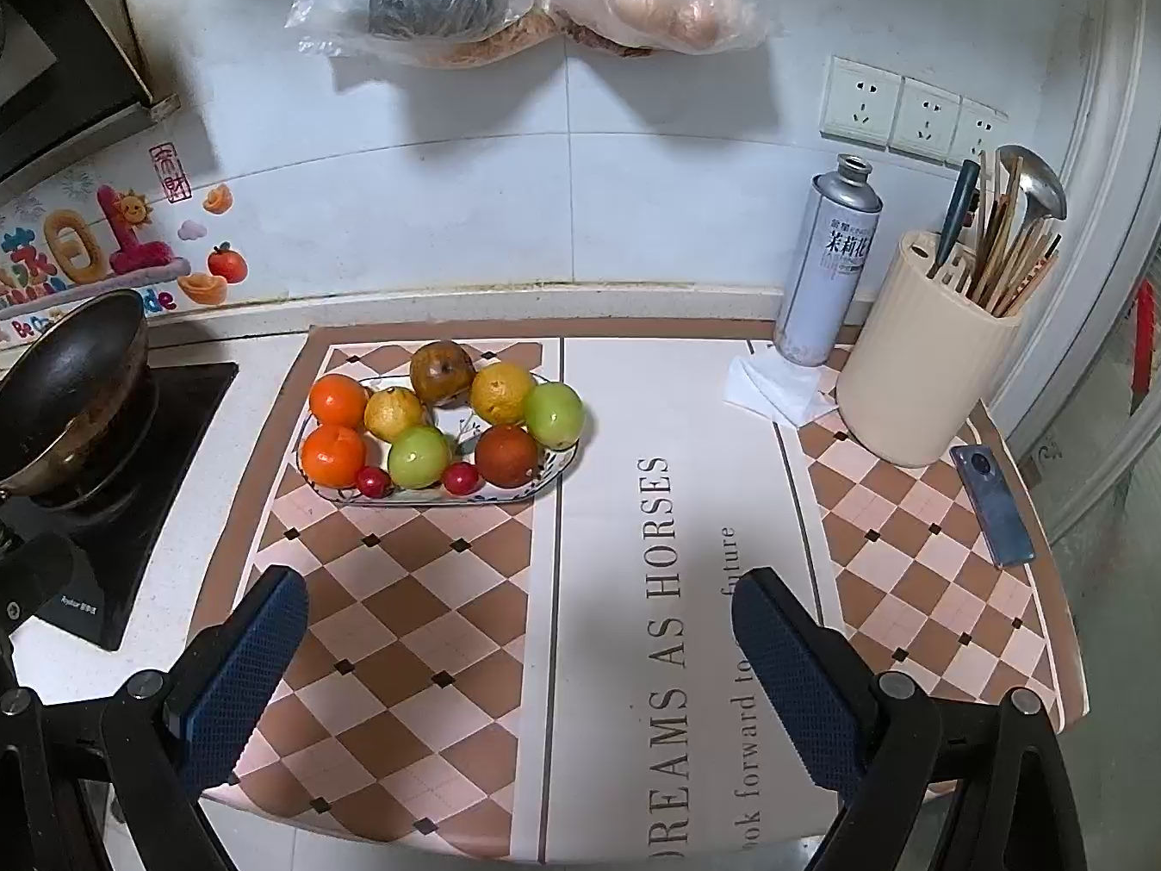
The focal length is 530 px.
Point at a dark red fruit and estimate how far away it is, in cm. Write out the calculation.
Position in the image: (506, 456)
Opposite edges: (479, 437), (534, 474)
Span in the image = √((534 - 479)² + (474 - 437)²) = 66 px
True span ≈ 5.5 cm
Depth = focal length × true span / span in the image = 530 × 5.5 / 66 = 44.2 cm
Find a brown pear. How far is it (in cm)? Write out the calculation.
Position in the image: (442, 374)
Opposite edges: (411, 380), (474, 366)
Span in the image = √((474 - 411)² + (380 - 366)²) = 65 px
True span ≈ 6.0 cm
Depth = focal length × true span / span in the image = 530 × 6.0 / 65 = 48.9 cm
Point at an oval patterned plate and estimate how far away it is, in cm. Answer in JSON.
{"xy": [565, 458], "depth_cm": 46.4}
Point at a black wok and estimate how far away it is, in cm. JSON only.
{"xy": [65, 387], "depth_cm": 52.5}
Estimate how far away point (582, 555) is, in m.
0.43
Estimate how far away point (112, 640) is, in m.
0.38
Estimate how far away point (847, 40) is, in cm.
33.4
